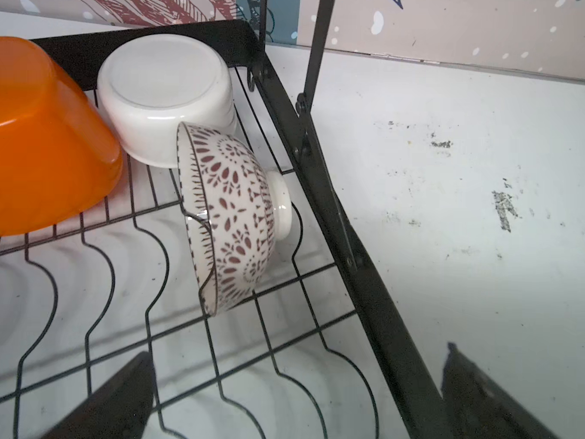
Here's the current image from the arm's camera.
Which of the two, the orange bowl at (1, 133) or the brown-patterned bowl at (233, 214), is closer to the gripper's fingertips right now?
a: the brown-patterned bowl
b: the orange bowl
a
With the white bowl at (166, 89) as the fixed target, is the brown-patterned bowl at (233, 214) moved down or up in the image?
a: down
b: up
b
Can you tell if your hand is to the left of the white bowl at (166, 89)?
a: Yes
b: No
b
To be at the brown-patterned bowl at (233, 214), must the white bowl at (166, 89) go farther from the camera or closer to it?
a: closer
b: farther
a
